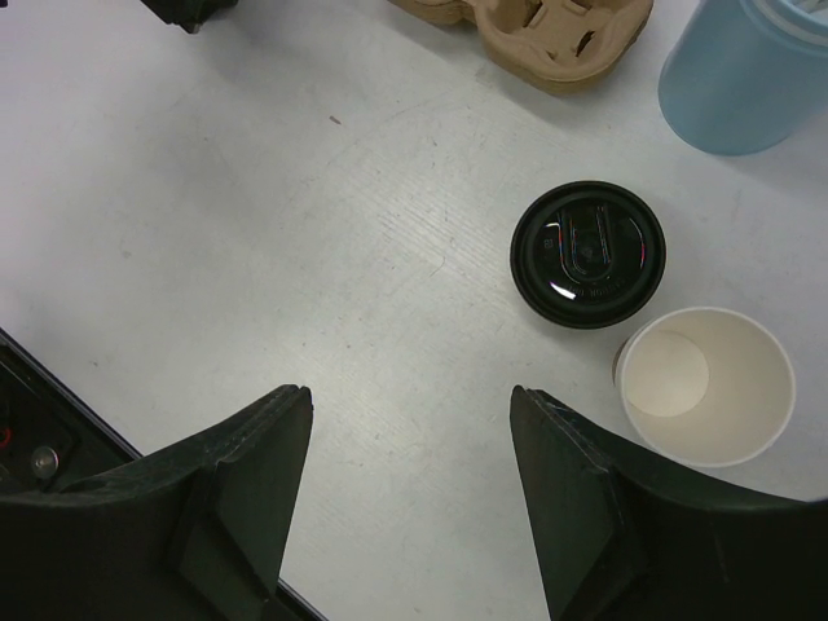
If you cut the picture in two and binned the half without the black lid, which half, left or right, did you bin?
left
To approach the black lid from its side facing toward the gripper, should you come in from the left or right, in the camera's view?
left
